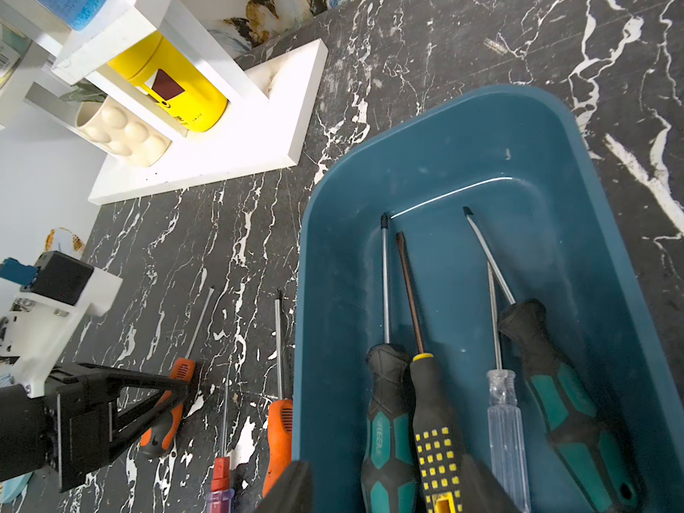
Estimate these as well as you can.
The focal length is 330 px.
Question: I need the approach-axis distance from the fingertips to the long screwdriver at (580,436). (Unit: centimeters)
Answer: It's 4.3 centimeters.

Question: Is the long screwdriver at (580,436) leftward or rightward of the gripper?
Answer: Right, that's it.

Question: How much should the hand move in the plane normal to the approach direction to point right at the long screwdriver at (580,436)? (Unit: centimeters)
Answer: It's 8.6 centimeters right and 3.4 centimeters down in the gripper's frame.

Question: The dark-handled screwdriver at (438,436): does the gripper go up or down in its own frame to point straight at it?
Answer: Shift down.

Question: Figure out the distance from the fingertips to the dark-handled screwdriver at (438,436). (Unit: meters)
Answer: It's 0.093 meters.

